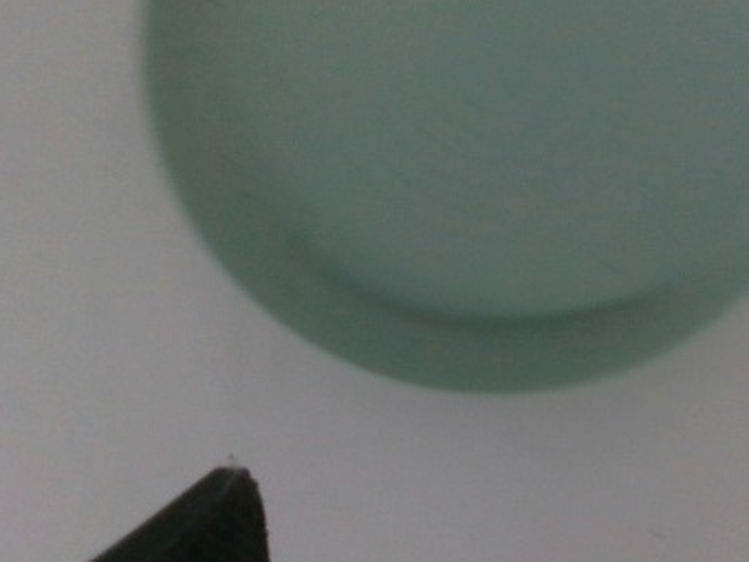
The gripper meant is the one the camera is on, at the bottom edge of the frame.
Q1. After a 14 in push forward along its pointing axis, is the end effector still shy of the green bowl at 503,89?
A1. No.

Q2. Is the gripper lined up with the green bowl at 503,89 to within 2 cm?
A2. No.

